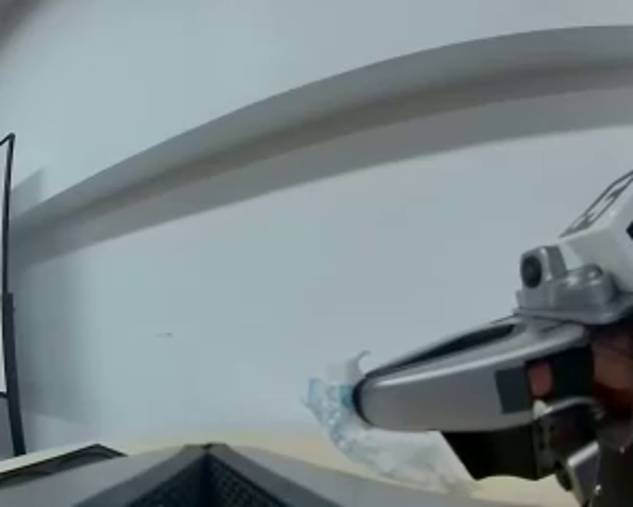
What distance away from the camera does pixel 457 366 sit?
122 millimetres

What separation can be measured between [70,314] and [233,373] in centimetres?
71.2

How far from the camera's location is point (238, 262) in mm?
848

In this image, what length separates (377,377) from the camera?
0.450 feet

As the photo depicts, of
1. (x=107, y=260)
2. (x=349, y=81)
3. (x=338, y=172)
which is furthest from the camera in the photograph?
(x=107, y=260)

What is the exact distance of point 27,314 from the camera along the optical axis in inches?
40.46

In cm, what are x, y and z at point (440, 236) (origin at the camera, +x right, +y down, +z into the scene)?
(27.4, -4.0, 75.5)

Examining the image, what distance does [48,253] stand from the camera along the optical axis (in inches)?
40.68

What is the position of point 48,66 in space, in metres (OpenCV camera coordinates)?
(-1.043, -0.849, 0.987)

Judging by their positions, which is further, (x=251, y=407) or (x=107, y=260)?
(x=107, y=260)

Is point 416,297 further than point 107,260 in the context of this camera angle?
No

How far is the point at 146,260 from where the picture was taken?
0.914 metres

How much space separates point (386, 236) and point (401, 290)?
126mm

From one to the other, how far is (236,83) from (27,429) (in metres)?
1.631

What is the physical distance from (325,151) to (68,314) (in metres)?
1.056

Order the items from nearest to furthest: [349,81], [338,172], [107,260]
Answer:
[349,81]
[338,172]
[107,260]

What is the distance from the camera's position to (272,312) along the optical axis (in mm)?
808

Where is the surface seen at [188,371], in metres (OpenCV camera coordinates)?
(-0.347, 0.333, 0.831)

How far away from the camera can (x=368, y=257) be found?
781 millimetres

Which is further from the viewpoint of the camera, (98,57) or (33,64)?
(33,64)

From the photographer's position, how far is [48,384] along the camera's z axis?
946 mm

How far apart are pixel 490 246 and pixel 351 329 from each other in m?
0.353

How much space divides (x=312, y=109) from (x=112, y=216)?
29.04 inches
